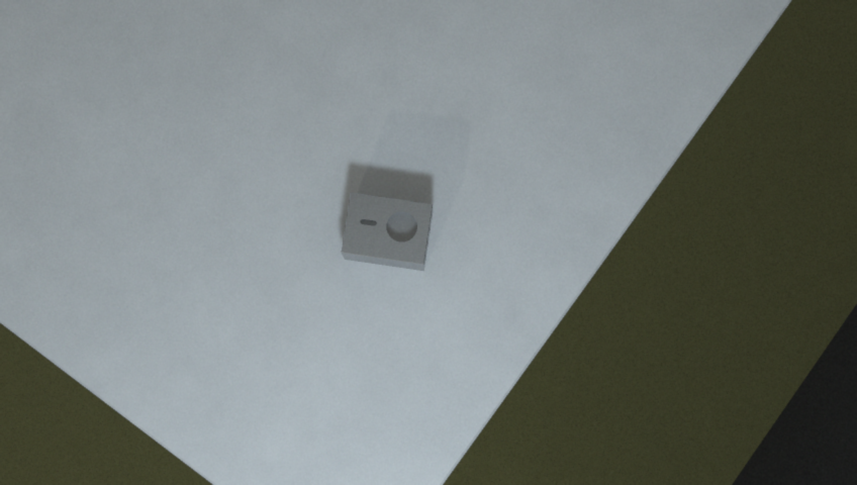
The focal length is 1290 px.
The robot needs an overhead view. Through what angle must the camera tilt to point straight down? 8°
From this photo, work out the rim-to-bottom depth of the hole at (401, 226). 0.014 metres
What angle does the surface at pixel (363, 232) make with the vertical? 90°
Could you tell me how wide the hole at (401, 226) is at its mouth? 0.025 metres
